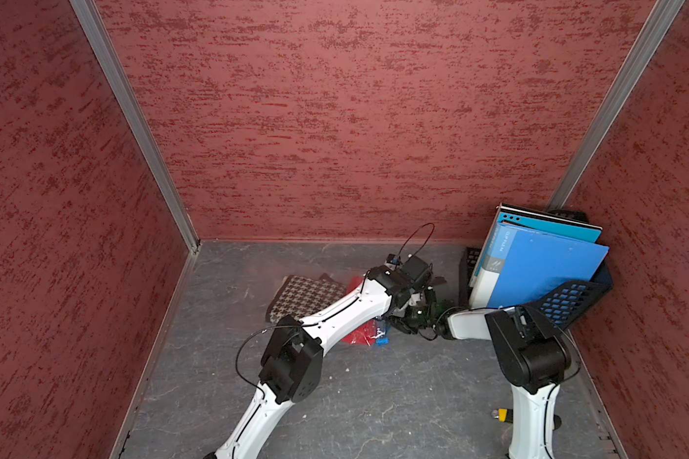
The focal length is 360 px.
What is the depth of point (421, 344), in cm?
98.8
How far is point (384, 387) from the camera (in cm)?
91.0
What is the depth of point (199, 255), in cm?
120.1
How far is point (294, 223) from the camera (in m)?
1.206
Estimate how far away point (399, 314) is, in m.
0.854
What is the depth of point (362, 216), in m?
1.172
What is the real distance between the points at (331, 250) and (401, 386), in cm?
51.8
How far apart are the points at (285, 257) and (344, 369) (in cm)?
44.4
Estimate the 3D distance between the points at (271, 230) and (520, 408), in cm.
91.9
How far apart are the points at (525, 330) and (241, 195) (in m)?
0.881
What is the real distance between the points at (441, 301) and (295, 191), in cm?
55.8
